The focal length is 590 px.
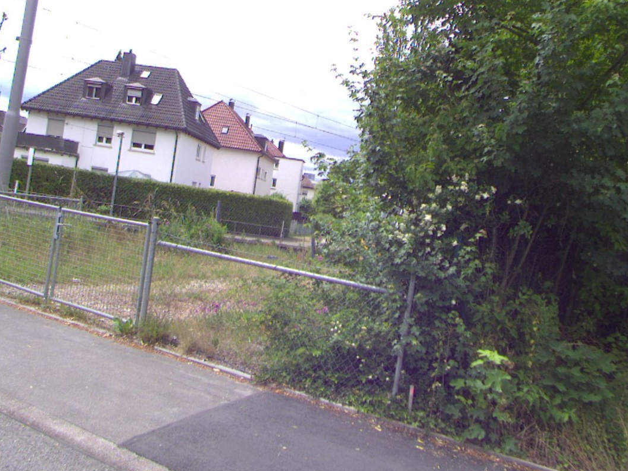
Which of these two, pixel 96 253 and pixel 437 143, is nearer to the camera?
pixel 437 143

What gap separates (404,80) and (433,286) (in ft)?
5.35

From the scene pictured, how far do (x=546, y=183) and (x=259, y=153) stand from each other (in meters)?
51.5

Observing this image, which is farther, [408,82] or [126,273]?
[126,273]

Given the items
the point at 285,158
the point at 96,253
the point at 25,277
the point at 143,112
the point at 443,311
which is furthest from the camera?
the point at 285,158

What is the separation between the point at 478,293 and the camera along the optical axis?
14.6 feet

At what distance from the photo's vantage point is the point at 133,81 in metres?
43.1

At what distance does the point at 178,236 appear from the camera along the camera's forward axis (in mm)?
13779

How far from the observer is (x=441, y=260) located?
4490mm

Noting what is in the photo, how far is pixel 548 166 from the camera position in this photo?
14.9 ft

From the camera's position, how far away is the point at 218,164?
2168 inches

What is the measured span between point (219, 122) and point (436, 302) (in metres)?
53.8

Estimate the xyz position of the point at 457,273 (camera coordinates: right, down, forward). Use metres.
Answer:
(1.01, 0.25, 4.22)

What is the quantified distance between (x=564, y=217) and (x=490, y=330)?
4.18 ft

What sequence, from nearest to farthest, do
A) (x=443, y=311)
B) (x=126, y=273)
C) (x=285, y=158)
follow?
1. (x=443, y=311)
2. (x=126, y=273)
3. (x=285, y=158)

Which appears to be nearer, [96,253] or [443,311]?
[443,311]

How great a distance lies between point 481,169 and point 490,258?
707 mm

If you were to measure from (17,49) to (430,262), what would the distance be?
11811 millimetres

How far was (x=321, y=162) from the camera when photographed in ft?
16.8

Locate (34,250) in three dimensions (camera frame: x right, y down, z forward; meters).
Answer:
(-4.57, 0.24, 9.41)

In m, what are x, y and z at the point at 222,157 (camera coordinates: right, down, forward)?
(-8.68, -7.10, 55.02)

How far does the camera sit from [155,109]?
40580 millimetres

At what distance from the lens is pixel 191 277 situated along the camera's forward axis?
34.4 ft
